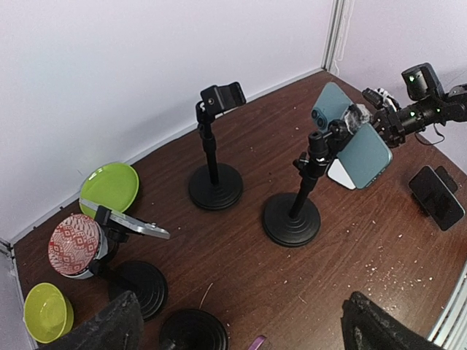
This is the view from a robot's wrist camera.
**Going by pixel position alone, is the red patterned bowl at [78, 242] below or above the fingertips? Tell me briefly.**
The red patterned bowl at [78, 242] appears above the fingertips in the frame.

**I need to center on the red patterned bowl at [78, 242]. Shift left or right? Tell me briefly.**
Hmm, left.

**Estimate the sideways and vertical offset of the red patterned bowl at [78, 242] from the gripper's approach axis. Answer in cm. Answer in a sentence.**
You'd move 32.0 centimeters to the left and 18.5 centimeters down.

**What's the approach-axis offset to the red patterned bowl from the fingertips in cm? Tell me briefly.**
25.0 centimeters in the pointing direction.

